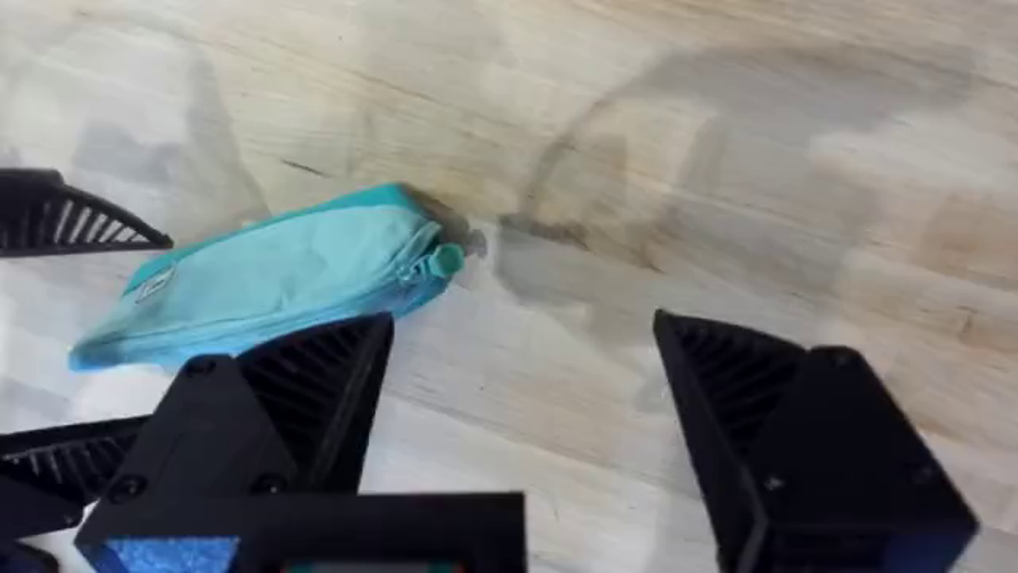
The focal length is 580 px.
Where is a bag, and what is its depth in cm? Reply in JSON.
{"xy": [344, 260], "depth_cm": 30.9}
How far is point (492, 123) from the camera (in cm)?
34.9
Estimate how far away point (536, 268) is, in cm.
36.4
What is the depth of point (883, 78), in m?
0.31
